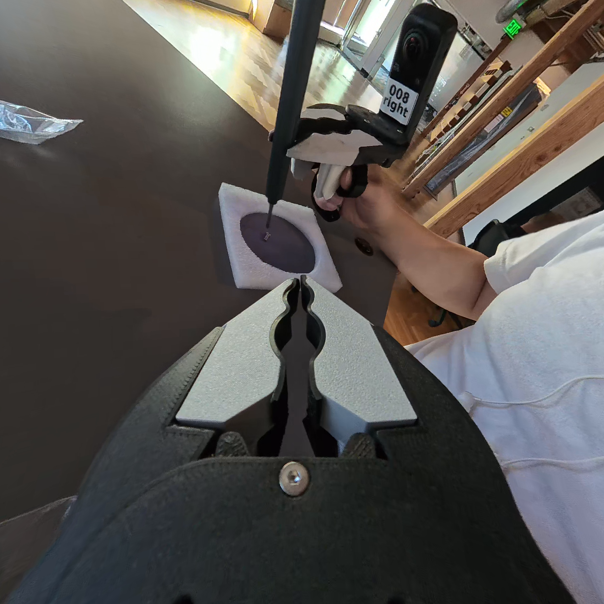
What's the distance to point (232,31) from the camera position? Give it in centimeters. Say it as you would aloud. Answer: three hundred seventy-six centimetres
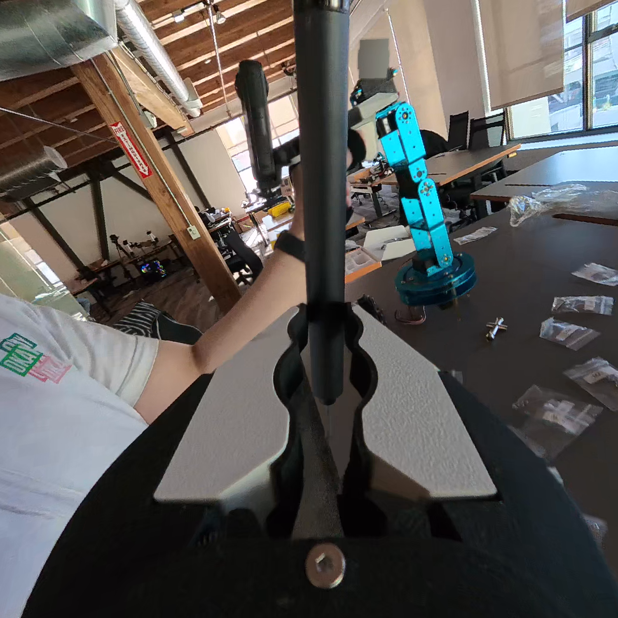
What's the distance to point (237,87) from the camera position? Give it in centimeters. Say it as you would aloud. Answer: thirty-eight centimetres
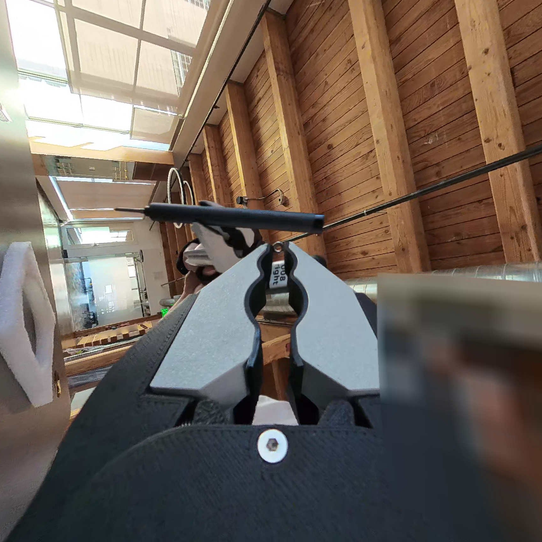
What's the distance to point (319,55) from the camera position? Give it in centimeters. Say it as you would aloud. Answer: two hundred eighty-six centimetres
